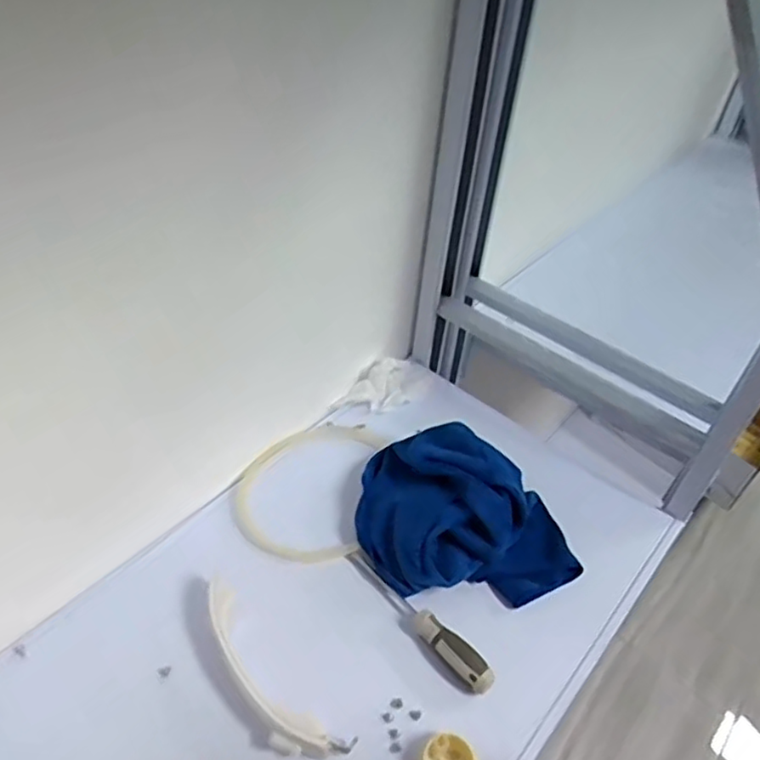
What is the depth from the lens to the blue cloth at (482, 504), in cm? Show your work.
Edge pixels: (354, 529), (561, 530)
Real size across the line of sight ≈ 21.7 cm
Size in the image = √((561 − 354)² + (530 − 529)²) = 207 px
Focal length ≈ 660 px
Depth = focal length × real size ÷ size in the image = 660 × 21.7 ÷ 207 = 69.2 cm
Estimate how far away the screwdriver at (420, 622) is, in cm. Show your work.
Edge pixels: (355, 553), (490, 688)
Real size across the line of sight ≈ 18.4 cm
Size in the image = √((490 − 355)² + (688 − 553)²) = 191 px
Depth = focal length × real size ÷ size in the image = 660 × 18.4 ÷ 191 = 63.6 cm
